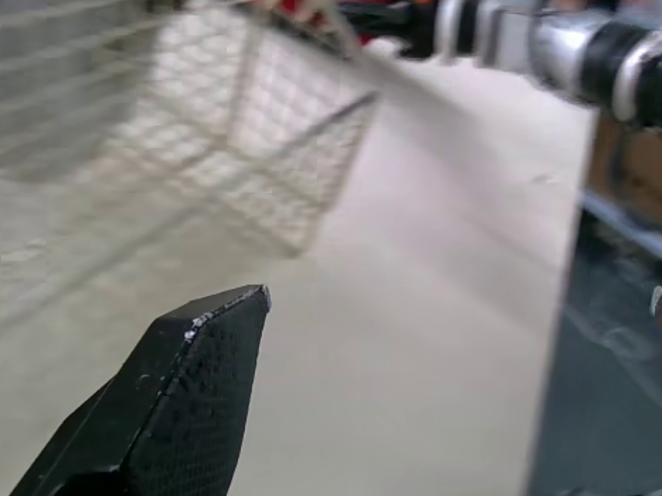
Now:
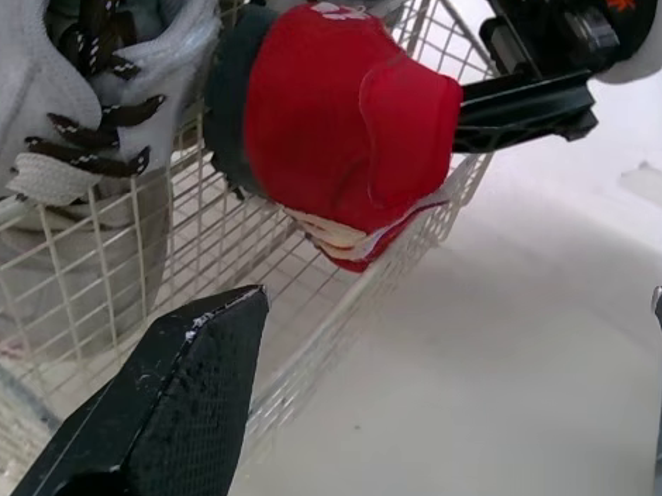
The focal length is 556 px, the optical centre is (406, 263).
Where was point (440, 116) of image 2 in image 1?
moved
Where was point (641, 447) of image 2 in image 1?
[505, 485]
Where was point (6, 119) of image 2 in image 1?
out of view
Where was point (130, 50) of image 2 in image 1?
out of view
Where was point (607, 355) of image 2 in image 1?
[476, 378]
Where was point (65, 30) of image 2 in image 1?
out of view
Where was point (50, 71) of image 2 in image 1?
out of view
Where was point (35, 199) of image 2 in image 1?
out of view
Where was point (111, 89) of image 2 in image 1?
out of view
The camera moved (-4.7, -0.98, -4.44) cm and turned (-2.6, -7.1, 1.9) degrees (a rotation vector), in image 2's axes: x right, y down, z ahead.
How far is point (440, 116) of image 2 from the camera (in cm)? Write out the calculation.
In image 1: it moved, so can't triangulate
Depth ≈ 13.8 cm
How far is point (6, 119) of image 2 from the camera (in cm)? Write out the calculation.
In image 1: out of view, so can't triangulate
Depth ≈ 11.9 cm
